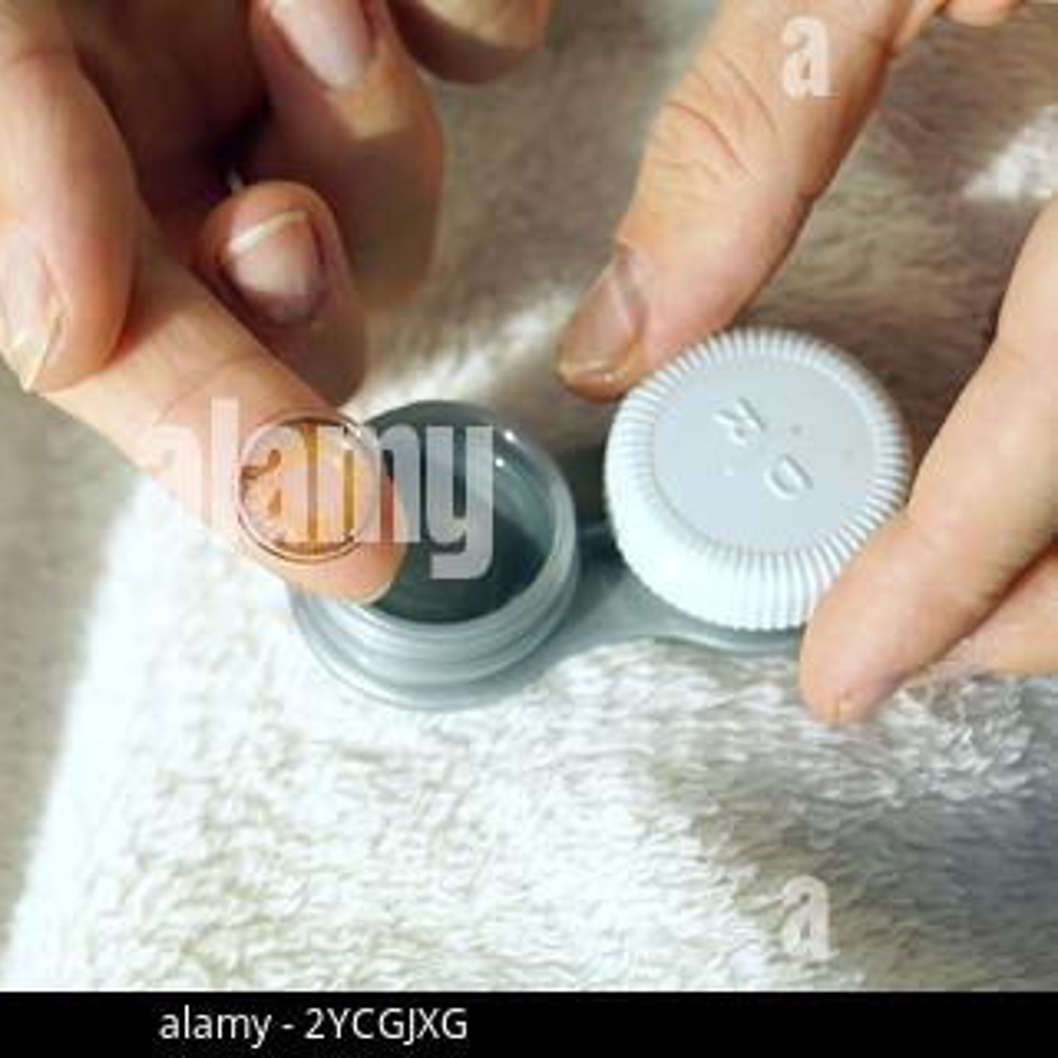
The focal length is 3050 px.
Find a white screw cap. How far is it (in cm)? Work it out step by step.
Location: (752, 477)
Edge pixels: (643, 580), (864, 371)
Span in the image = sqrt((864 - 643)**2 + (580 - 371)**2) = 304 px
Physical span ~ 2.9 cm
Depth = focal length * physical span / span in the image = 3050 * 2.9 / 304 = 29.1 cm
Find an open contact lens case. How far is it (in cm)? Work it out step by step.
Location: (623, 524)
Edge pixels: (305, 636), (900, 424)
Span in the image = sqrt((900 - 305)**2 + (636 - 424)**2) = 632 px
Physical span ~ 6.1 cm
Depth = focal length * physical span / span in the image = 3050 * 6.1 / 632 = 29.4 cm
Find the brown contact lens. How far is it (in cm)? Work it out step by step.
Location: (309, 487)
Edge pixels: (269, 550), (348, 421)
Span in the image = sqrt((348 - 269)**2 + (550 - 421)**2) = 151 px
Physical span ~ 1.4 cm
Depth = focal length * physical span / span in the image = 3050 * 1.4 / 151 = 28.3 cm
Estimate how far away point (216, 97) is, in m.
0.325
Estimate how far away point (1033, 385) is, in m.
0.266
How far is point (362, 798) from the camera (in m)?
0.302
